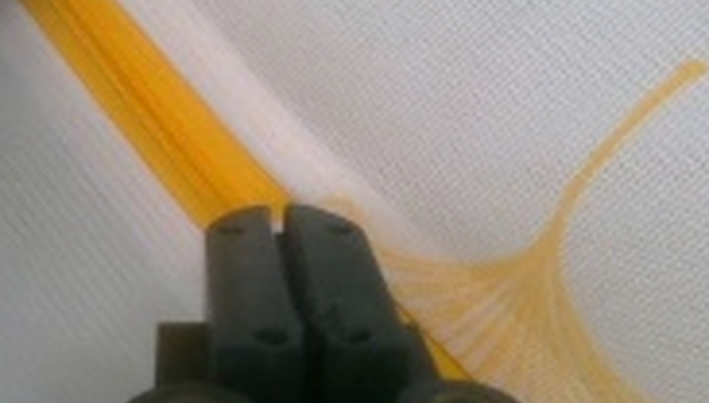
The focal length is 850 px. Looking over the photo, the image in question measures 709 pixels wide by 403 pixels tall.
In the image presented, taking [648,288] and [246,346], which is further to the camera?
[648,288]

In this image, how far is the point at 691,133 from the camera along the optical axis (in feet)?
0.383

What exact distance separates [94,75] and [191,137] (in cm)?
1.7

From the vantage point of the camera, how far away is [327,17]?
0.124 m

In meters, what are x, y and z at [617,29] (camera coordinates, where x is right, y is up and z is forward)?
(0.034, 0.023, 0.120)

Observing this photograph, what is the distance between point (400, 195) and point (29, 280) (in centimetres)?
5.3

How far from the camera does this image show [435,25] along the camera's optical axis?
12.4 centimetres

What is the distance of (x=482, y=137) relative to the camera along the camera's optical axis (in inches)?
4.73

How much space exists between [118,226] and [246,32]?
0.034m

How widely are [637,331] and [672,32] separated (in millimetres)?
39

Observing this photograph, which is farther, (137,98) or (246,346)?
(137,98)

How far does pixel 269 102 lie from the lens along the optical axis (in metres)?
0.120

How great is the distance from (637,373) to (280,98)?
0.059 m

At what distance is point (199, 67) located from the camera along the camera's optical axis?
4.68 inches

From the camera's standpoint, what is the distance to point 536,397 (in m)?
0.112

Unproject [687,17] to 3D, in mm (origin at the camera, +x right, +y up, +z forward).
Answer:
(42, 24, 119)

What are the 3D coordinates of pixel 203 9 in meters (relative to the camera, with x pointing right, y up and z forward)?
(-0.022, 0.028, 0.123)

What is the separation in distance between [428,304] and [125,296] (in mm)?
41

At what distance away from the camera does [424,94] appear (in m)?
0.122

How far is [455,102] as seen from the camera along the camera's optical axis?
0.122 meters

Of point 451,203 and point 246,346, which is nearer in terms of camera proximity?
point 246,346
